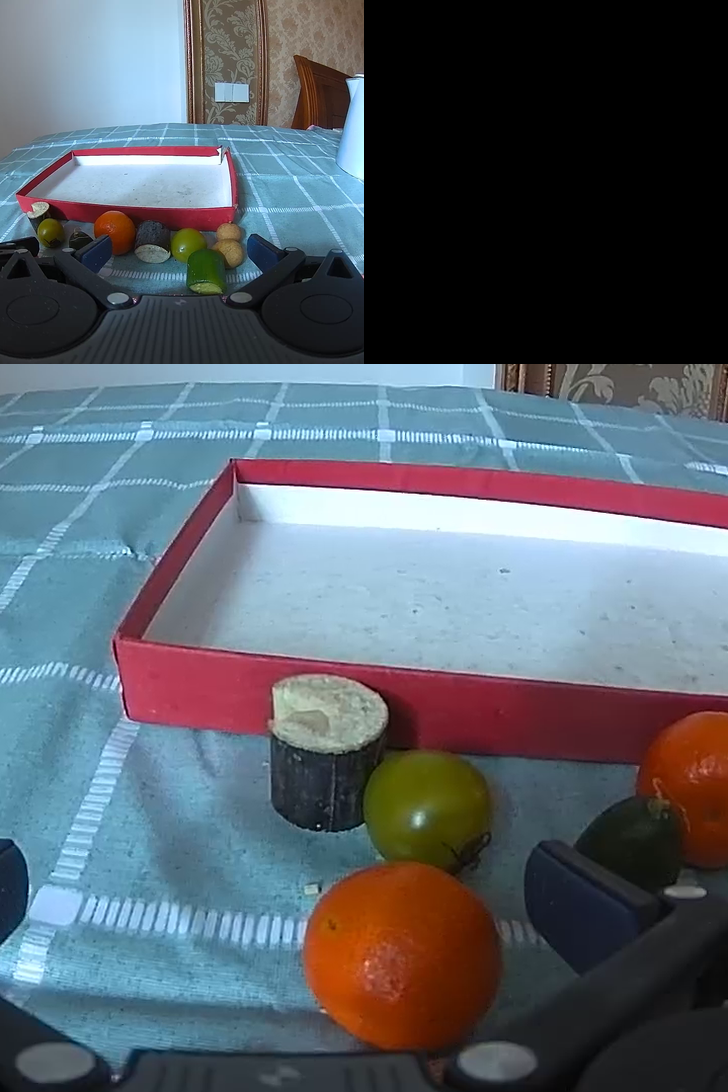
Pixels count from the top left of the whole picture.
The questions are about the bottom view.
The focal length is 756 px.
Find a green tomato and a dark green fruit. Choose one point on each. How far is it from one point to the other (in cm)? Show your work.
Green tomato: pixel (427, 810), depth ≈ 18.4 cm
Dark green fruit: pixel (632, 844), depth ≈ 16.5 cm
Offset in the image plane ≈ 4.9 cm
Depth offset = 18.4 - 16.5 = 1.9 cm
Total distance = sqrt(offset in the image plane^2 + depth offset^2) = sqrt(4.9^2 + 1.9^2) = 5.3 cm
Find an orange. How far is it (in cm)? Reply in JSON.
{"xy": [402, 955], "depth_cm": 13.6}
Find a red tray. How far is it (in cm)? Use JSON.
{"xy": [502, 712], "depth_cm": 22.2}
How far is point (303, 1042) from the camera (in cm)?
15.4
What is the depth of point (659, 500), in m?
0.35
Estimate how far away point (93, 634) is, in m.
0.30
